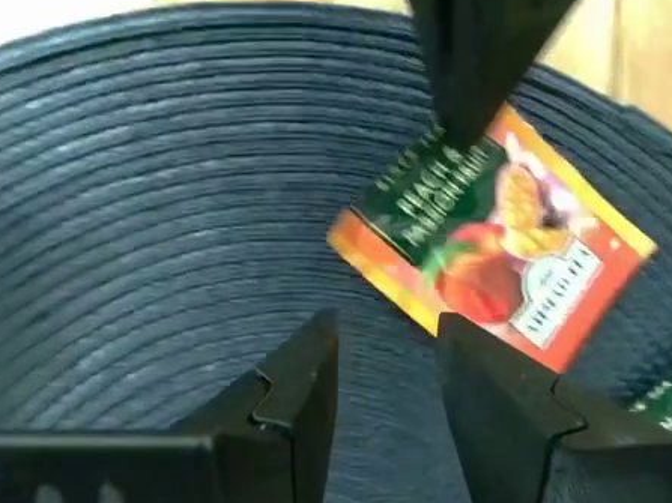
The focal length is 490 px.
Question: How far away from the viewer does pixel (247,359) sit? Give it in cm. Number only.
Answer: 13.2

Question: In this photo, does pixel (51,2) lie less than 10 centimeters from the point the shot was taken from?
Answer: nope

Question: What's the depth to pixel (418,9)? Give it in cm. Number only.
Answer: 11.2

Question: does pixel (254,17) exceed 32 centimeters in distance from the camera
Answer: nope

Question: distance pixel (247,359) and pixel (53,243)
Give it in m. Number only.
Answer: 0.060

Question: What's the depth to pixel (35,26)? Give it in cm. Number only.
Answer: 13.9

